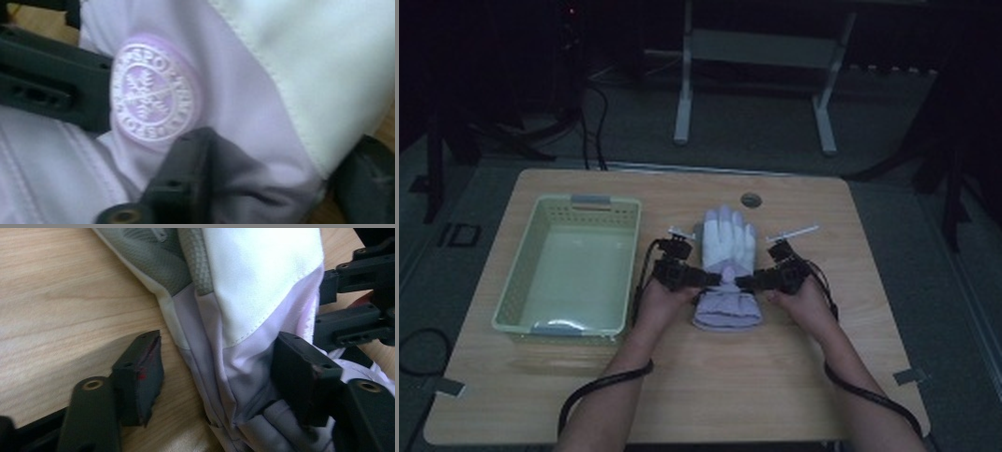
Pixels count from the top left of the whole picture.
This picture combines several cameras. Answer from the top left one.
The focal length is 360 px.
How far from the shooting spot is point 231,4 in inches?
3.26

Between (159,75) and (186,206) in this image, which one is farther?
(159,75)

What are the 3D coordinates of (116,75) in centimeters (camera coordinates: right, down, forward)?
(-2.0, -0.9, 9.5)

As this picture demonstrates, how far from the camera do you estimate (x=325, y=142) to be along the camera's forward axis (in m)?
0.08

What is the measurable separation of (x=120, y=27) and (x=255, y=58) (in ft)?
0.13

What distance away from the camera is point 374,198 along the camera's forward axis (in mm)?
70

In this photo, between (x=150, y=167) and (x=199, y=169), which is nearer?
(x=199, y=169)

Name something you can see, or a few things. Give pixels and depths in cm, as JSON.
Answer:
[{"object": "glove", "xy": [286, 53], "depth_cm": 8.0}]

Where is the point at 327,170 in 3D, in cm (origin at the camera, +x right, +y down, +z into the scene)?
(3.1, 1.4, 8.2)

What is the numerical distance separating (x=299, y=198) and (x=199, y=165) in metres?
0.03

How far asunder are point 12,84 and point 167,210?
5.2 centimetres

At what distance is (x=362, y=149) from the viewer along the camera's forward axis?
0.08 meters

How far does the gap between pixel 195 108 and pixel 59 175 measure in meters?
0.05

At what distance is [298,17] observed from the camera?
0.253ft

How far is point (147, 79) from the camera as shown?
3.64 inches

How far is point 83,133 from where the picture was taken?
113 mm

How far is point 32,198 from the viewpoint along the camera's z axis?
106 millimetres
